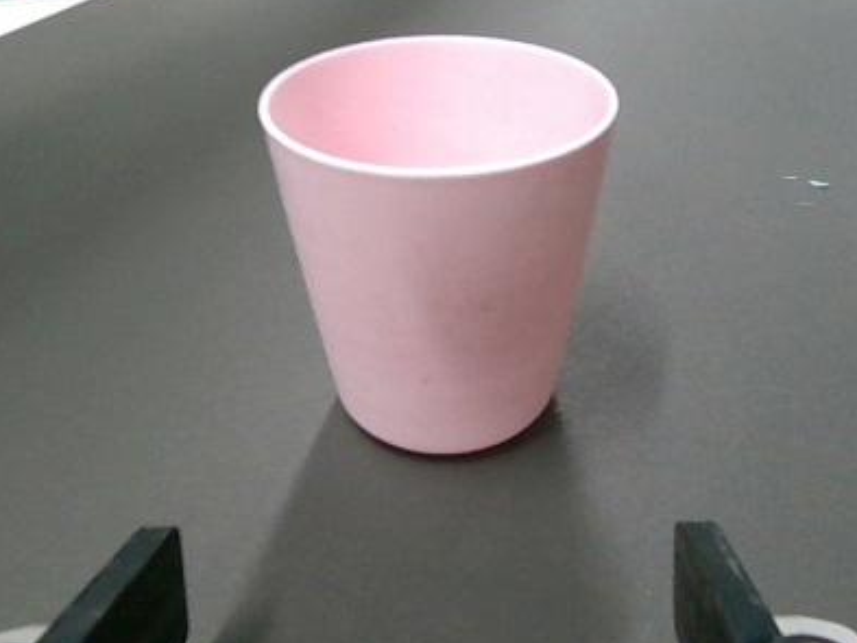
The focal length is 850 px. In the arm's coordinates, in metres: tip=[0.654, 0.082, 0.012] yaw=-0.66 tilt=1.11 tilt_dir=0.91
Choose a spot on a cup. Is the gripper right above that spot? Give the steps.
Cup: at (435, 240)
Going straight down, the gripper lands at: (435, 604)
Error right in the image ≈ 0.002 m
Error up in the image ≈ 0.029 m
Image right, in the arm's axes = (cos(yaw), sin(yaw)) = (cos(-0.66), sin(-0.66)) = (0.790, -0.613)
Image up, in the arm's axes = (-sin(yaw), cos(yaw)) = (0.613, 0.790)
Move = error right · image right + error up · image up = 0.002 · (0.790, -0.613) + 0.029 · (0.613, 0.790) = (0.019, 0.022) m
New position = tip + move = (0.654, 0.082) + (0.019, 0.022) = (0.673, 0.104) m
Distance to move = √(0.019² + 0.022²) = 0.029 m
Lined up (within 0.02 m)? 0.029 ≥ 0.02, so no
